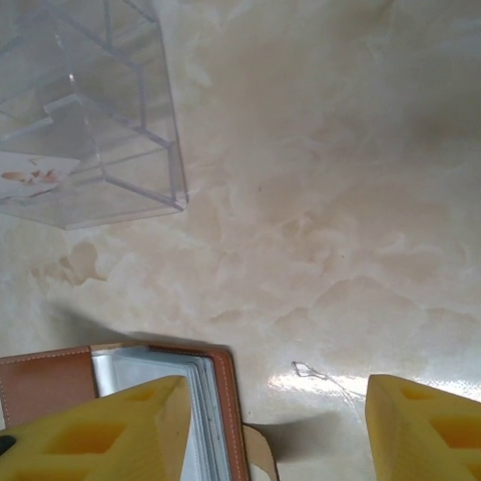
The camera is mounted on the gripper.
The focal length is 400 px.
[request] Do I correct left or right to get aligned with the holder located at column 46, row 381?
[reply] left
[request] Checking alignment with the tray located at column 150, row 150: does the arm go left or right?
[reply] left
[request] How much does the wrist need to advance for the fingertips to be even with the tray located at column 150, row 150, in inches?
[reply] 5.6 inches
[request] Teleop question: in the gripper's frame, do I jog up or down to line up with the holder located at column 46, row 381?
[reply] down
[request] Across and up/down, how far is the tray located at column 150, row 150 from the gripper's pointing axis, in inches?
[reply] left: 2.6 inches, up: 1.0 inches
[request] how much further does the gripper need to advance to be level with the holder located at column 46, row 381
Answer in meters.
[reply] 0.109 meters
